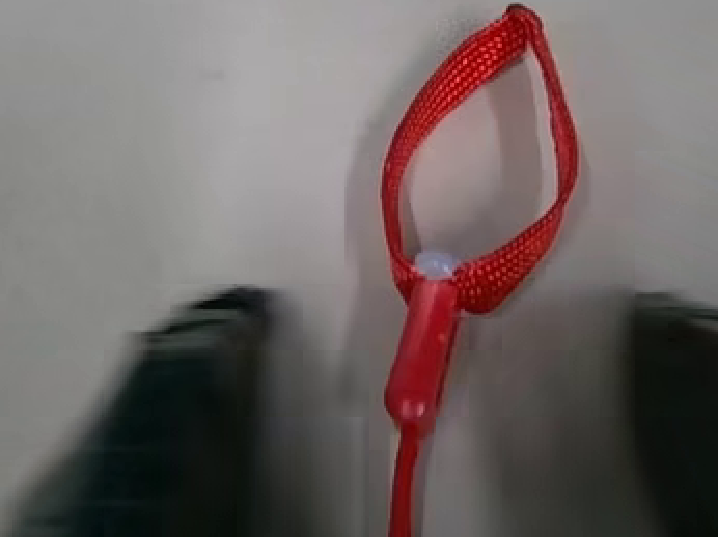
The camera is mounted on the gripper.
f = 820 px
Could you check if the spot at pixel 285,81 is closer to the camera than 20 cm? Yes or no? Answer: yes
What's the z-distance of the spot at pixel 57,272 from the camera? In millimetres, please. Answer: approximately 108 mm
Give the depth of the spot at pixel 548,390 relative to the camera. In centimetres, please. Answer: approximately 9.9 cm
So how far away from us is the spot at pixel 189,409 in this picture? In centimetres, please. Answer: approximately 7.2 cm
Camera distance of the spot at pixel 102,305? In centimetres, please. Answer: approximately 10.6 cm
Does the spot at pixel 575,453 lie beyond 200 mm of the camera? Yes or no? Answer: no
